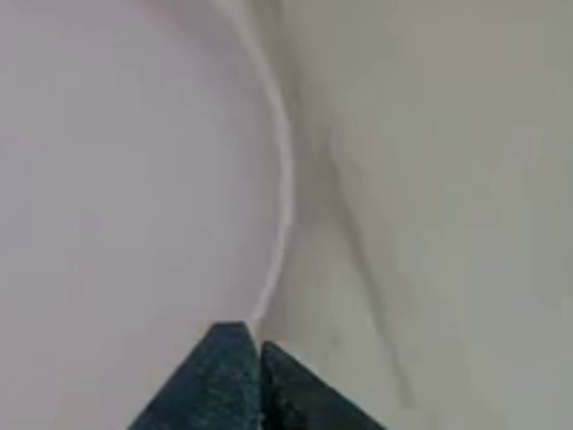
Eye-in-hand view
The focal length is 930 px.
[INFO] sensor-to-spot at (462, 104) distance (millimeters): 277
[INFO] closer to camera (the spot at (227, 374) vs the spot at (113, 113)): spot at (227, 374)
[INFO] the spot at (348, 93) camera depth (millimeters): 280
[INFO] distance from camera to the spot at (173, 150) (millimeters): 269
[INFO] depth to the spot at (525, 199) (millimeters): 264
[INFO] the spot at (391, 299) distance to camera (millimeters): 254
[INFO] line length the spot at (348, 93) to the spot at (525, 199) (millimeters): 58
